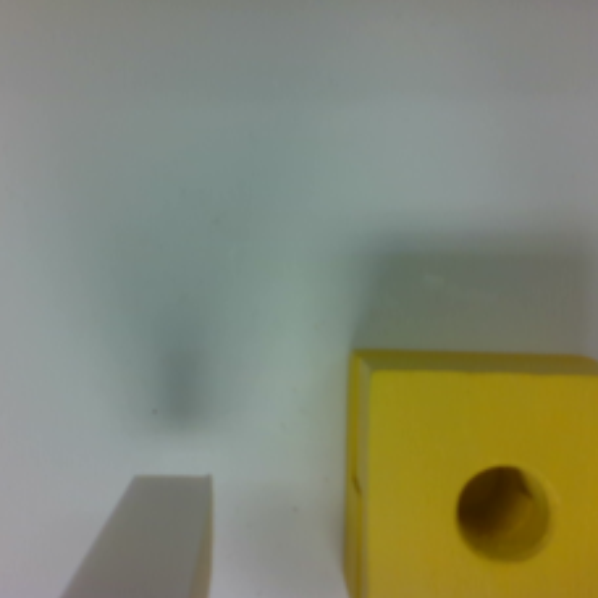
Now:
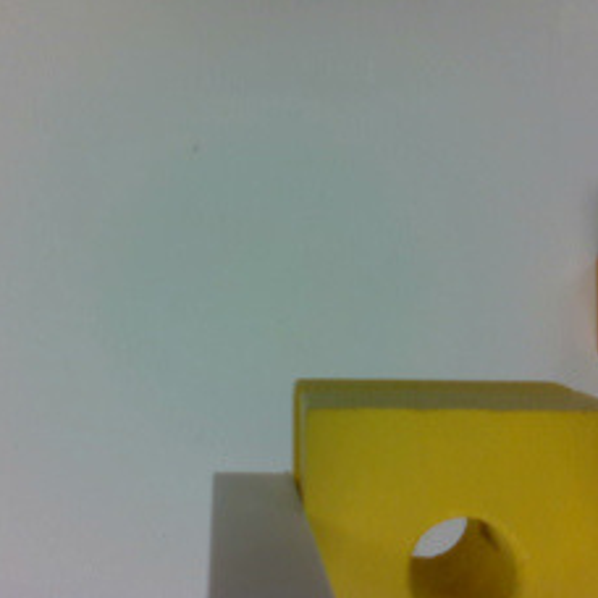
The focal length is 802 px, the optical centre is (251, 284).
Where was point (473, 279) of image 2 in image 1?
out of view
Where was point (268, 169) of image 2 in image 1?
out of view
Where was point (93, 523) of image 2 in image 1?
[13, 384]
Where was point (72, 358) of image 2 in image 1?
out of view
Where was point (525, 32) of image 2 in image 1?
out of view
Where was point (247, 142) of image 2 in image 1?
out of view
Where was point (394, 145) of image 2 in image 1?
out of view
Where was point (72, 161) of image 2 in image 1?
out of view
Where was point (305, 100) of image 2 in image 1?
out of view
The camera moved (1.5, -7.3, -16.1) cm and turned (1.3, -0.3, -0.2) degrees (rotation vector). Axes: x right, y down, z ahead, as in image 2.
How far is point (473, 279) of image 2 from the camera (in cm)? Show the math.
In image 1: out of view, so can't triangulate
Depth ≈ 32.9 cm
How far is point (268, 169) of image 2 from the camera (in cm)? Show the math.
In image 1: out of view, so can't triangulate
Depth ≈ 33.0 cm
